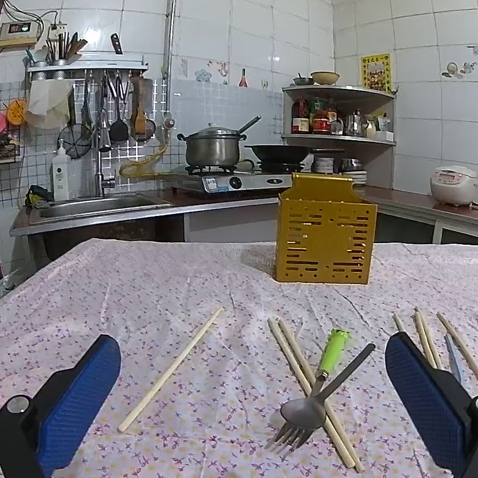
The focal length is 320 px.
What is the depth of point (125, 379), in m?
0.261
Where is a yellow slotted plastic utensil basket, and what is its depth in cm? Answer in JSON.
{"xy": [325, 224], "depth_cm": 48.2}
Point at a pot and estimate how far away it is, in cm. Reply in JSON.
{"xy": [214, 146], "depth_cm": 134.8}
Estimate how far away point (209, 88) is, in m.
1.665
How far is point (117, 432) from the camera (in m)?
0.201
